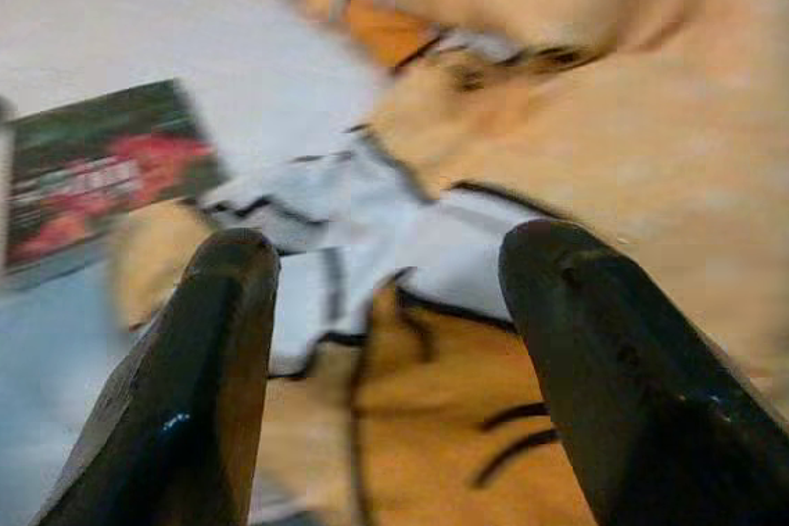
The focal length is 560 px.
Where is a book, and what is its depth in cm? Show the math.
Position in the image: (93, 160)
Edge pixels: (7, 209), (206, 135)
Apparent span = √((206 - 7)² + (209 - 135)²) = 212 px
Real span ≈ 13.8 cm
Distance = focal length · real span / apparent span = 560 · 13.8 / 212 = 36.5 cm
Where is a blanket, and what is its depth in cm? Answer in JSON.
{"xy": [587, 45], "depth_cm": 27.9}
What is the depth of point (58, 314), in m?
0.32
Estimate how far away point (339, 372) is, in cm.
23.6
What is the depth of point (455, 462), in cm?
23.4
